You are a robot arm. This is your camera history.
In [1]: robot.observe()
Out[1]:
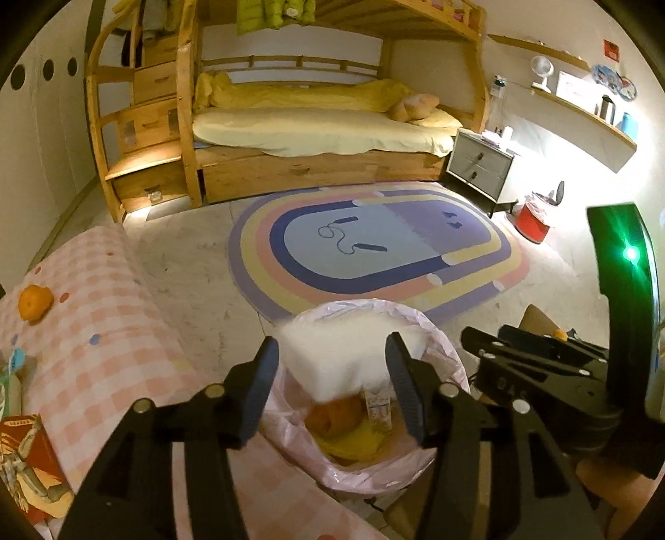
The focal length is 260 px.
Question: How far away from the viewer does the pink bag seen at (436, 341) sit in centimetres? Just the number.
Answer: 34.4

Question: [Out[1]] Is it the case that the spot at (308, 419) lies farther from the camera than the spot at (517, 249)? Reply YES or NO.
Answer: NO

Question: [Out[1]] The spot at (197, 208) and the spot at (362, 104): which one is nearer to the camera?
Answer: spot at (197, 208)

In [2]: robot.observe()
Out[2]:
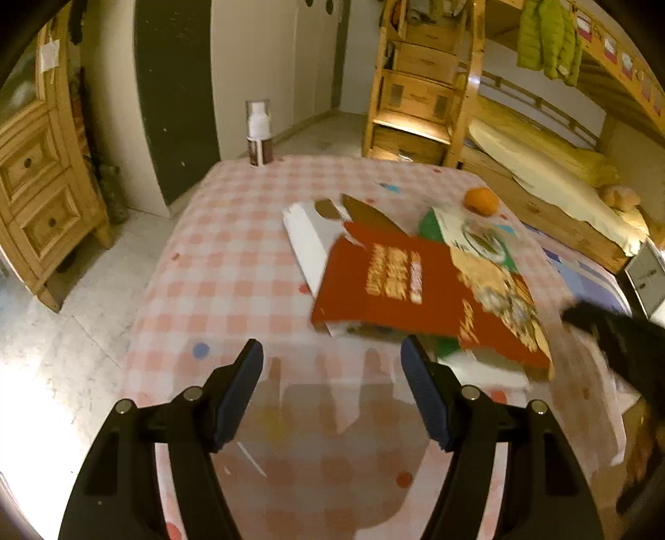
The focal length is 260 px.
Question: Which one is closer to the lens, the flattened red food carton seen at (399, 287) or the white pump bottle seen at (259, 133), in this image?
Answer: flattened red food carton

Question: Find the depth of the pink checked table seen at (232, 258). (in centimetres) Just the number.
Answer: 20.1

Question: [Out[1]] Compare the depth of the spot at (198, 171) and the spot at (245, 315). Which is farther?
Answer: spot at (198, 171)

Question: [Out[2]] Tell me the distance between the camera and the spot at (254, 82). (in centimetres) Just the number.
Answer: 101.2

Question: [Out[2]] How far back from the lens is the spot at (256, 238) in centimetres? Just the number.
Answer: 21.9

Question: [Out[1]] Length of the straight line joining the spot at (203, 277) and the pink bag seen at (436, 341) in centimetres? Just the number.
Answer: 71.9

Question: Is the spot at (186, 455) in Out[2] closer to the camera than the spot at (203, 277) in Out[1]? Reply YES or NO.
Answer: YES

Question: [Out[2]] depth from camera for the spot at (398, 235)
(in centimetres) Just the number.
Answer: 17.8

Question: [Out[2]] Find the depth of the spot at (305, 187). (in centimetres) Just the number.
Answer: 28.4

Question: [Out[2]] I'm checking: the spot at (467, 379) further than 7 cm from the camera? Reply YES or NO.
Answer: YES

